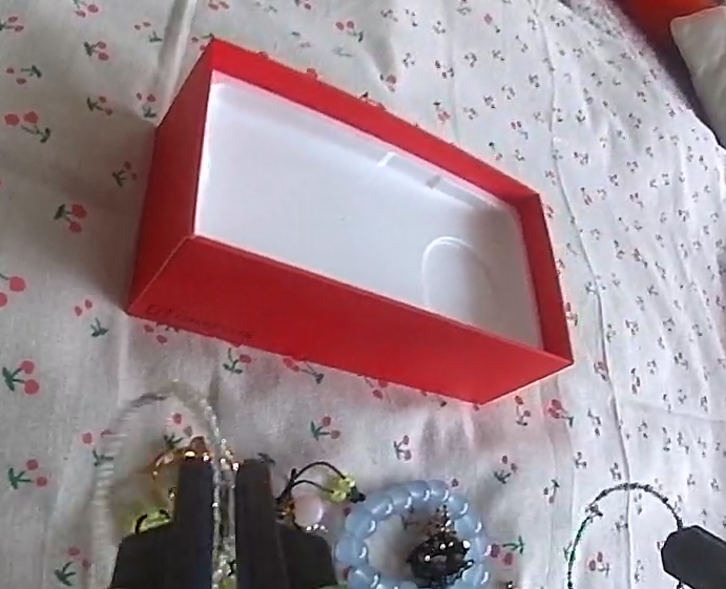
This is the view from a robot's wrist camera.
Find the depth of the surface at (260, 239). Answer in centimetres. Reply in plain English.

Roughly 22.2 cm.

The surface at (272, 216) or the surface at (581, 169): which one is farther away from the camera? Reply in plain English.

That would be the surface at (581, 169).

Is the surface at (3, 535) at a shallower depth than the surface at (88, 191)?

yes

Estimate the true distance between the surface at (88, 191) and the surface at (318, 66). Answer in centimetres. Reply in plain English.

Roughly 15.3 cm in a straight line.

